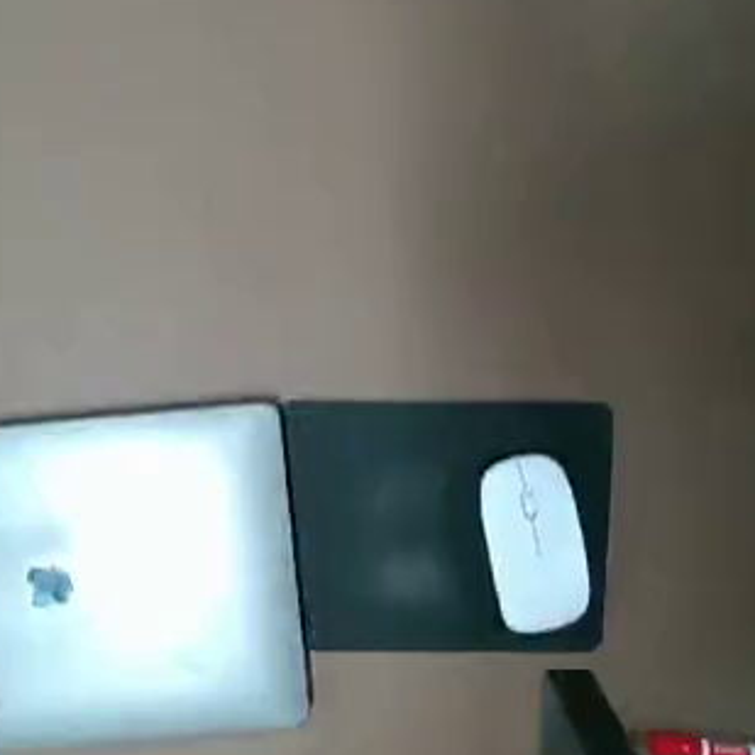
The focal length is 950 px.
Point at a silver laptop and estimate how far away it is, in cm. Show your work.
Pixel: (89, 558)
Opposite edges: (38, 424), (66, 740)
Size in the image = √((66 − 38)² + (740 − 424)²) = 317 px
Actual size ≈ 20.7 cm
Distance = focal length × actual size ÷ size in the image = 950 × 20.7 ÷ 317 = 62.0 cm
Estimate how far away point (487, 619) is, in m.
0.610
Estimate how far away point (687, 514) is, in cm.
60.3
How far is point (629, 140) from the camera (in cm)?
57.4
